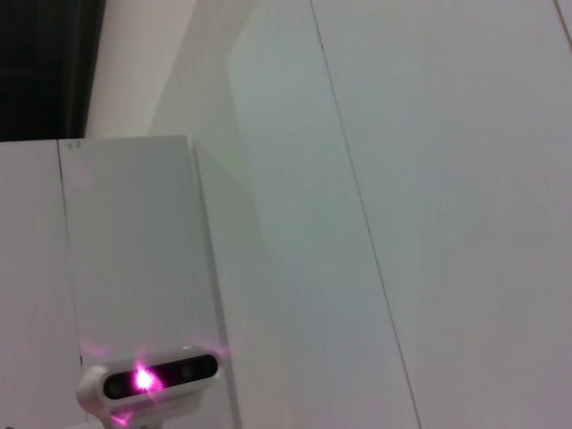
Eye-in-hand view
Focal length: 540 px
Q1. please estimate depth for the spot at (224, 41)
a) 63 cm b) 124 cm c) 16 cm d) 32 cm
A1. b)

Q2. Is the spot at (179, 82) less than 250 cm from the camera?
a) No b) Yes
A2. b)

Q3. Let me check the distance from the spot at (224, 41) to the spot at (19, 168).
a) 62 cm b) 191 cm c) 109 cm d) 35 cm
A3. a)

